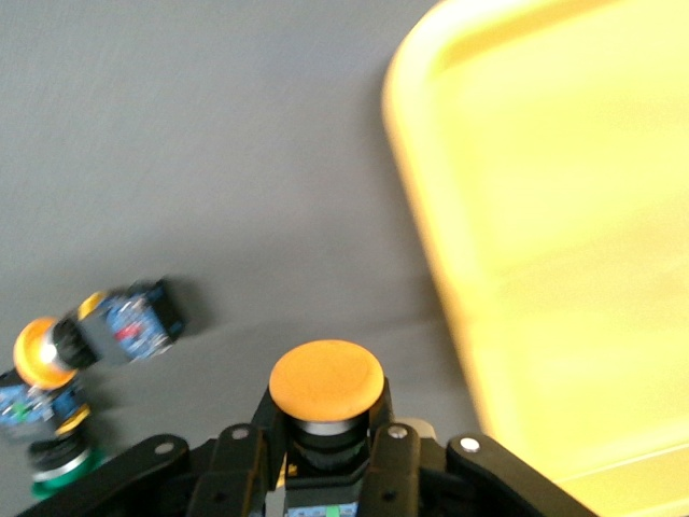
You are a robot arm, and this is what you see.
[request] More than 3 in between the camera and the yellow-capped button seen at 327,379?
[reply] yes
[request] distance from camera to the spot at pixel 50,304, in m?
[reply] 0.245 m
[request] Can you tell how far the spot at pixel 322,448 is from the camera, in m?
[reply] 0.125 m
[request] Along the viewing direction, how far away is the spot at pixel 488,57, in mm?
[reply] 199 mm
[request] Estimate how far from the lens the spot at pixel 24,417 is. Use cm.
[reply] 23.2 cm
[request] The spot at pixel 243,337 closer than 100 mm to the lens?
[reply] no
